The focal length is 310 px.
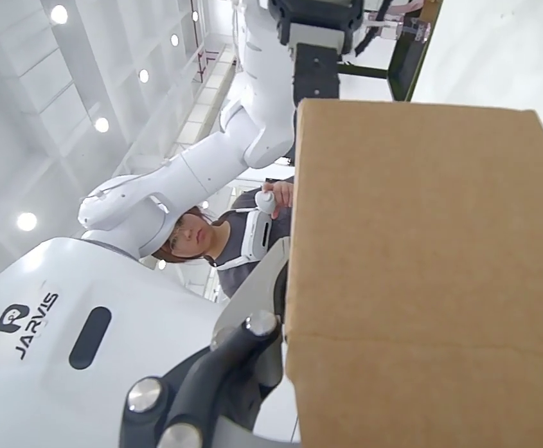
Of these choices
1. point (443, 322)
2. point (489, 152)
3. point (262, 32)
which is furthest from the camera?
point (262, 32)

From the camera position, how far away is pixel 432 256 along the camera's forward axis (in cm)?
6.6

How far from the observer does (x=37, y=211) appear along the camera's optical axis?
14.472ft

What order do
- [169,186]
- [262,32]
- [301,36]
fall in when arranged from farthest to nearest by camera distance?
[169,186] > [262,32] > [301,36]

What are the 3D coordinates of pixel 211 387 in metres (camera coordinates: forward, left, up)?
(0.066, 0.013, -0.035)

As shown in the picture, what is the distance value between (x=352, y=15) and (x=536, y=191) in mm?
127

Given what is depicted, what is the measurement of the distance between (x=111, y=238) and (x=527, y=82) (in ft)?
1.910

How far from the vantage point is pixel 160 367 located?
14.33 inches

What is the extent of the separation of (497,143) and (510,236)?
34mm

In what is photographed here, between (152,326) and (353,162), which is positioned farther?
(152,326)

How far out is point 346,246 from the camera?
7.0 centimetres

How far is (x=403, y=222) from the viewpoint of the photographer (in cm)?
7.2

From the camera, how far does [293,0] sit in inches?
5.88

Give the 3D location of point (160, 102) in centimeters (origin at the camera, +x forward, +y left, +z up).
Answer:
(601.5, 208.1, 230.4)

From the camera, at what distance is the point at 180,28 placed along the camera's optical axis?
620.7 cm

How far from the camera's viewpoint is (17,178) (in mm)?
4253

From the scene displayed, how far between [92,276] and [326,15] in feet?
1.244

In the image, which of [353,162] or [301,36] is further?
[301,36]

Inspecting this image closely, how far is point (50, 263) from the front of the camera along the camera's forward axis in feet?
1.295

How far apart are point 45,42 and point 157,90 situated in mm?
1975

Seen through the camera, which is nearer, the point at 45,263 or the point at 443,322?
the point at 443,322

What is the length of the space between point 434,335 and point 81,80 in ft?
19.172

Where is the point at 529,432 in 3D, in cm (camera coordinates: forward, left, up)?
(4.6, -4.7, -3.8)
